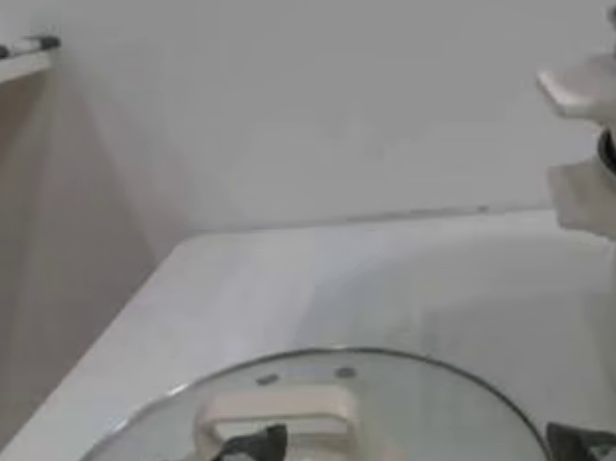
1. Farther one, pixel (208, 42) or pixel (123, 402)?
Pixel (208, 42).
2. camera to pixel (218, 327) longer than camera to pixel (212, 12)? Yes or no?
no
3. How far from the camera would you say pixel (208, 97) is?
Pixel (208, 97) sits about 27.0 in away.
